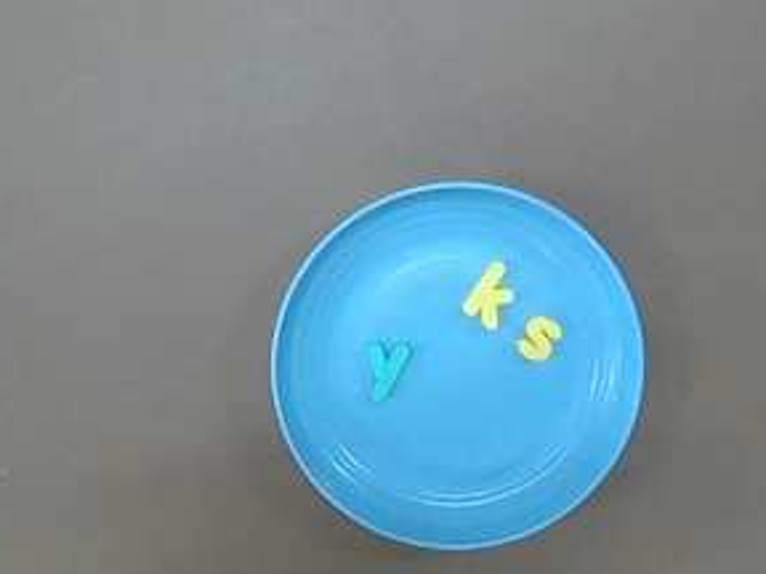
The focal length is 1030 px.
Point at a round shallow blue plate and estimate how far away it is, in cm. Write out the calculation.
Location: (456, 394)
Edges: (327, 496), (590, 233)
Size in pixels = √((590 - 327)² + (496 - 233)²) = 372 px
Physical size ≈ 19.8 cm
Distance = focal length × physical size / size in pixels = 1030 × 19.8 / 372 = 54.8 cm
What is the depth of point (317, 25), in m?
0.55
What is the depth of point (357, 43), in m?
0.55
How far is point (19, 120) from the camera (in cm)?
55.6
